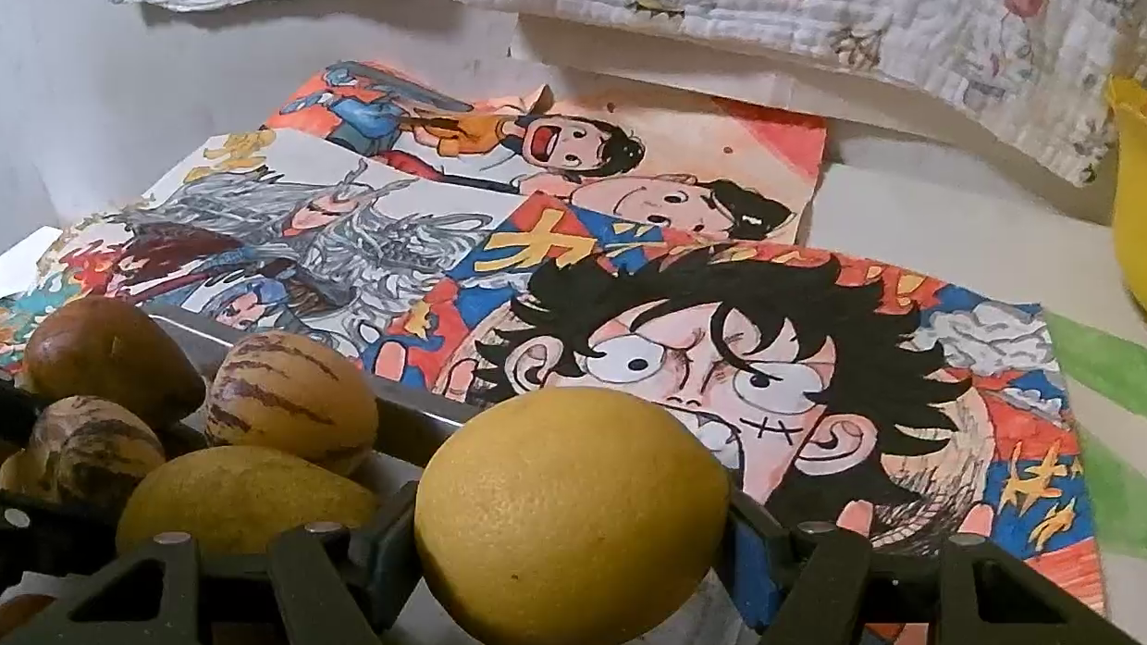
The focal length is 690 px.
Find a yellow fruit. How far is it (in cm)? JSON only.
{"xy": [570, 517], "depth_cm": 10.3}
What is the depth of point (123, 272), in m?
0.308
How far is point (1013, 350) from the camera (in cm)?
24.6
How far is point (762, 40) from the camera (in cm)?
37.7
